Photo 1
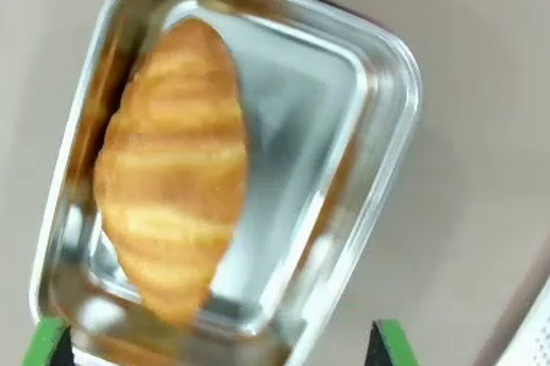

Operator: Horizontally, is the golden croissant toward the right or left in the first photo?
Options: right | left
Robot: left
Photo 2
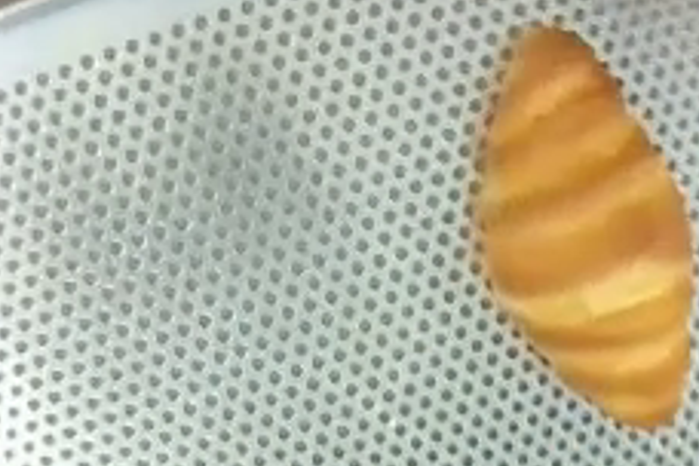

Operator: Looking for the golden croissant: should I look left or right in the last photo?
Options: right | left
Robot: right
